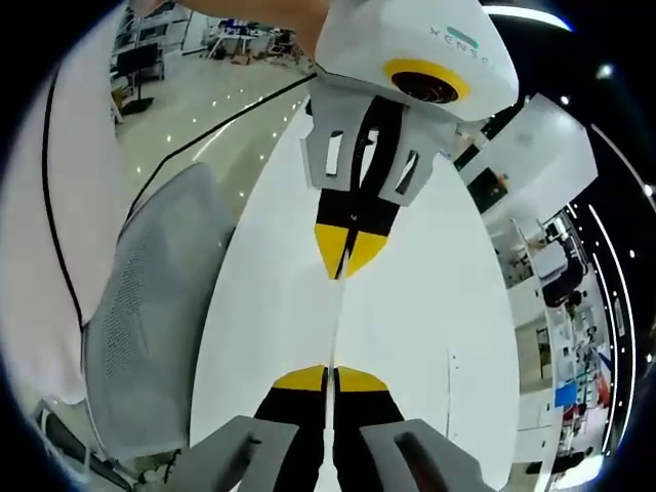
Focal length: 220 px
[request] If you measured from the camera, how much farther would the spot at (246, 181) be than the spot at (258, 210) (mm)?
[reply] 1315
[request] How far back from the lens is the spot at (250, 176) (mm)?
[reply] 1807
[request] What distance is the spot at (215, 211) from the camera at (mm)?
[reply] 361
[request] Quick one: depth of the spot at (220, 142) (mm)?
[reply] 1858
